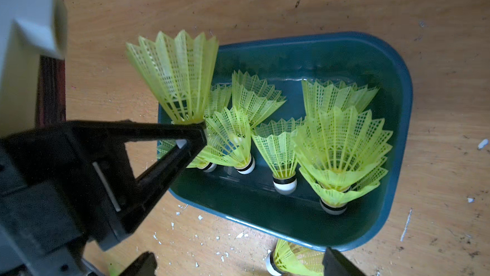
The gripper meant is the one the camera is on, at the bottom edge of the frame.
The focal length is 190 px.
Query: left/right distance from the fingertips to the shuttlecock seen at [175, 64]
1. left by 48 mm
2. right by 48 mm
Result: 1
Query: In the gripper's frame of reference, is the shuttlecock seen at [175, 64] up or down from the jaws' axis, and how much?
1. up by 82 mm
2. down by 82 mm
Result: 1
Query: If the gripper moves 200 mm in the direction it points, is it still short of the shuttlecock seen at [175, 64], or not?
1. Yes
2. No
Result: 2
